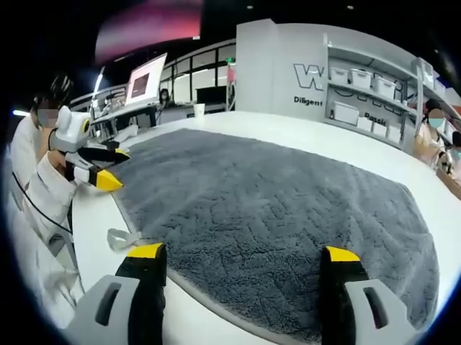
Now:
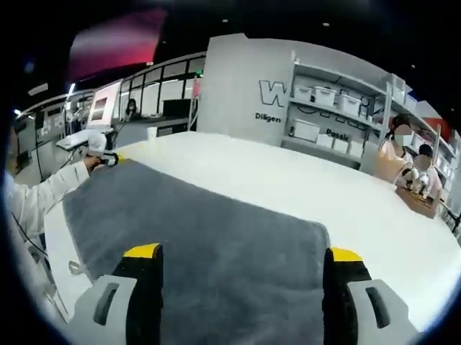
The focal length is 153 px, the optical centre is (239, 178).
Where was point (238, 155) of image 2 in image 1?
[297, 127]
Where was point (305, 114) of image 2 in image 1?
[342, 97]
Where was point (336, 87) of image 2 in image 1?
[370, 70]
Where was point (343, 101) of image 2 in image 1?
[379, 84]
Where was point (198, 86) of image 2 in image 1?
[232, 72]
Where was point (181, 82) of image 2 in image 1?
[213, 70]
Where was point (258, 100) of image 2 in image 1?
[295, 83]
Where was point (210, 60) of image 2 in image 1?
[241, 46]
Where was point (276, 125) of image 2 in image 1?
[316, 108]
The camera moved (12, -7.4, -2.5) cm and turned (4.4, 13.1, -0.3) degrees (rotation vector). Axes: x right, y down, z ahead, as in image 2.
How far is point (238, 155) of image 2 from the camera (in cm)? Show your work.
In image 1: (297, 127)
Lens distortion: too large to triangulate
Depth by eye ≈ 71.3 cm
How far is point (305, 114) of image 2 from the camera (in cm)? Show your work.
In image 1: (342, 97)
Lens distortion: too large to triangulate
Depth by eye ≈ 227.9 cm
